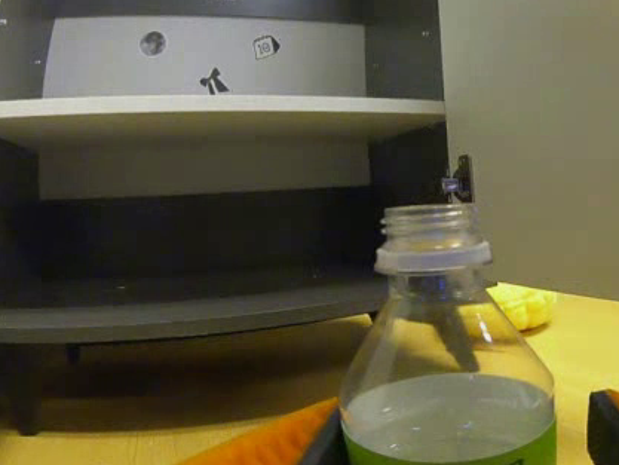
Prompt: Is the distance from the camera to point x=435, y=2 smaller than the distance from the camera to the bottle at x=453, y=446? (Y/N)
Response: N

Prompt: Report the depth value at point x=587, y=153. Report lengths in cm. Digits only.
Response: 28.0

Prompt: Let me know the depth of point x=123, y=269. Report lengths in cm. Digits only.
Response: 64.1

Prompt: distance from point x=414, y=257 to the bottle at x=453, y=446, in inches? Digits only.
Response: 2.2

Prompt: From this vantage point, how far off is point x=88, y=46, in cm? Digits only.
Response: 60.1

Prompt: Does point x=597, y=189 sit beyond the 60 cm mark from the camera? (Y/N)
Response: N

